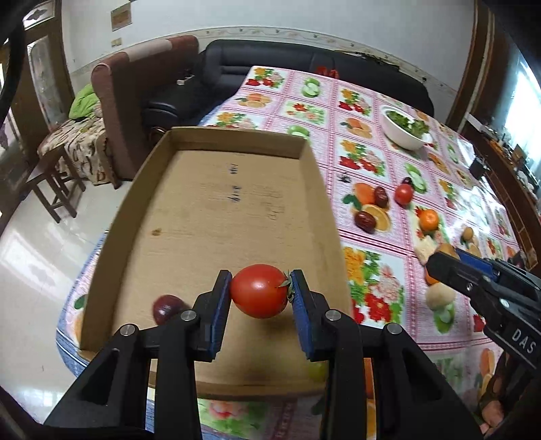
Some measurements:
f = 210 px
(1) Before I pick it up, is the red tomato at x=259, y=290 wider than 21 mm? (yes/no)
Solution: yes
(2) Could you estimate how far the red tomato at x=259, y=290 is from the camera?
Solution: 0.101 m
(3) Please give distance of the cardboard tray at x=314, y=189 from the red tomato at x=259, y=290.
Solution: 0.169 m
